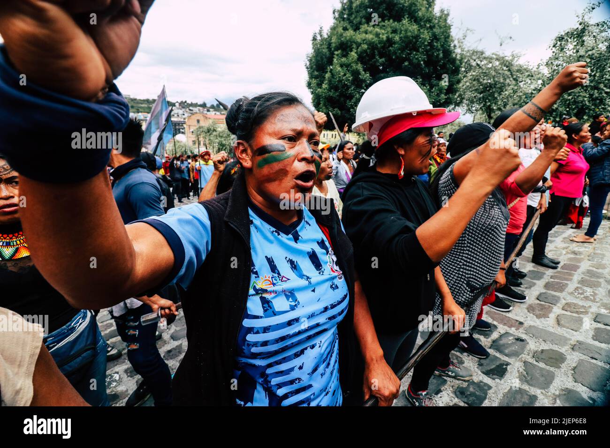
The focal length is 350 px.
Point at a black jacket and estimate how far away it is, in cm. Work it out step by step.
Position in the image: (232, 300)
Endpoints: (209, 405), (329, 200)
Size in the image = √((329 - 209)² + (405 - 200)²) = 238 px
Actual size ≈ 44.0 cm
Distance from the camera = focal length · actual size / size in the image = 350 · 44.0 / 238 = 64.7 cm
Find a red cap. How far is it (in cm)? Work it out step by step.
Position in the image: (414, 123)
Endpoints: (377, 133), (459, 113)
Size in the image = √((459 - 377)² + (133 - 113)²) = 84 px
Actual size ≈ 22.3 cm
Distance from the camera = focal length · actual size / size in the image = 350 · 22.3 / 84 = 92.9 cm
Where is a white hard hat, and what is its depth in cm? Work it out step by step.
Position in the image: (391, 103)
Endpoints: (355, 113), (458, 114)
Size in the image = √((458 - 355)² + (114 - 113)²) = 103 px
Actual size ≈ 28.2 cm
Distance from the camera = focal length · actual size / size in the image = 350 · 28.2 / 103 = 95.8 cm
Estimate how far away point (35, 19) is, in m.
0.293
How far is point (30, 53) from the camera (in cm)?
30.3
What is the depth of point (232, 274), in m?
0.633
